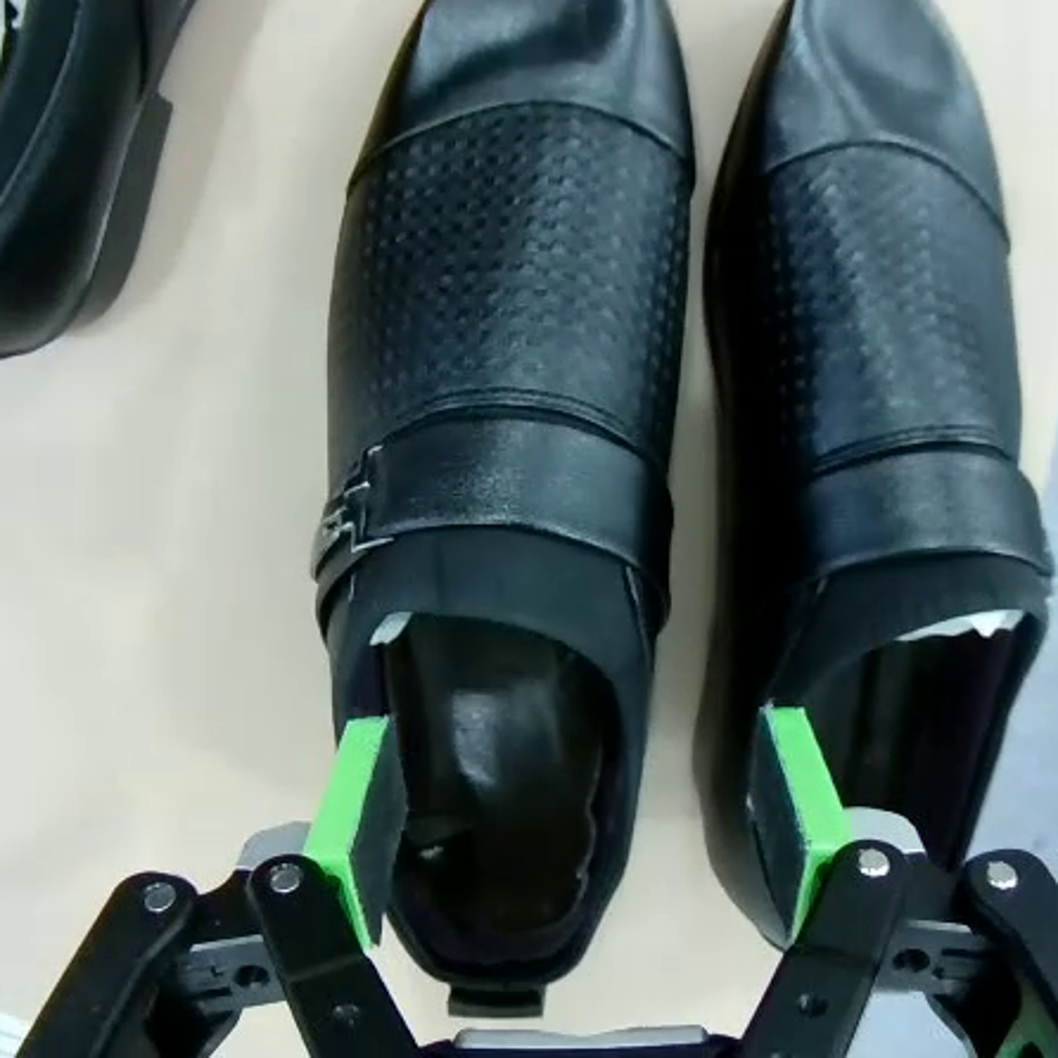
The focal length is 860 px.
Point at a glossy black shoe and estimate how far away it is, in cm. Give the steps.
Location: (511, 264)
Edges: (330, 453), (664, 471)
Span in the image = sqrt((664 - 330)**2 + (471 - 453)**2) = 334 px
True span ~ 7.2 cm
Depth = focal length * true span / span in the image = 860 * 7.2 / 334 = 18.5 cm
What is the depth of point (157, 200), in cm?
21.7
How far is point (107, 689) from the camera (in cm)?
25.4
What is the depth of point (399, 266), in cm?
17.9
